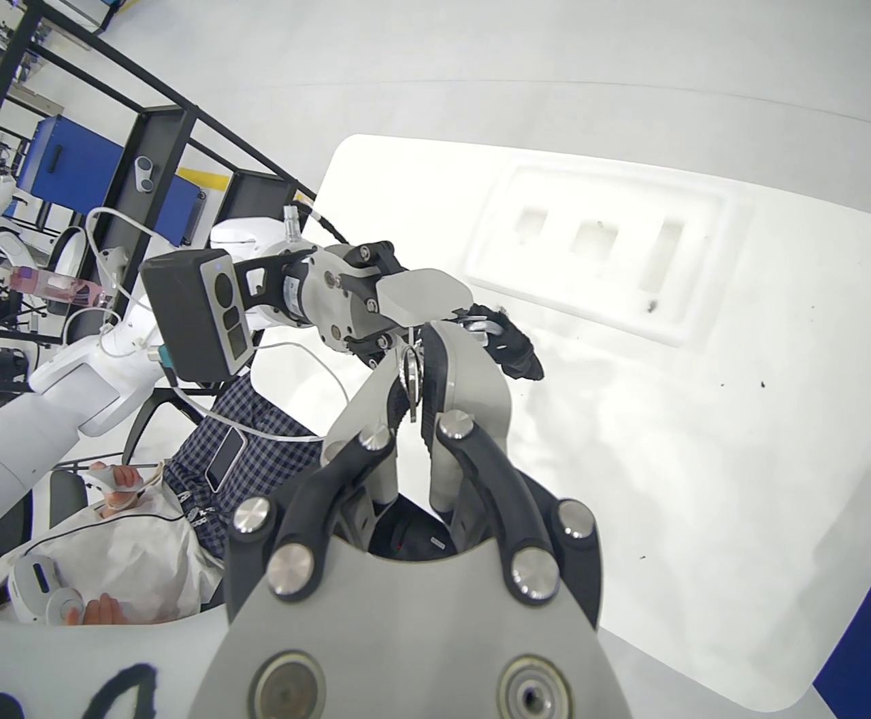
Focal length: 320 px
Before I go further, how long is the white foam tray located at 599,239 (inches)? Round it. About 13 inches.
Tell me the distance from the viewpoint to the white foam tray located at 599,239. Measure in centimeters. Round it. About 43 centimeters.
